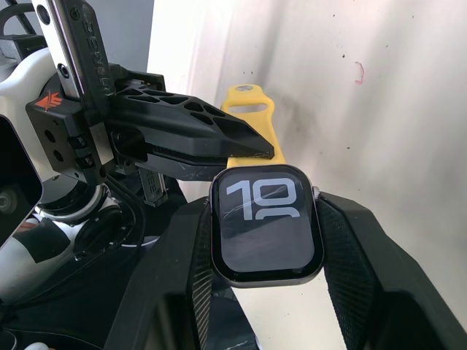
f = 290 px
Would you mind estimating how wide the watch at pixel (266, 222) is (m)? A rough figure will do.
0.03

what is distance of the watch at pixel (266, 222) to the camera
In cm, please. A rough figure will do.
9

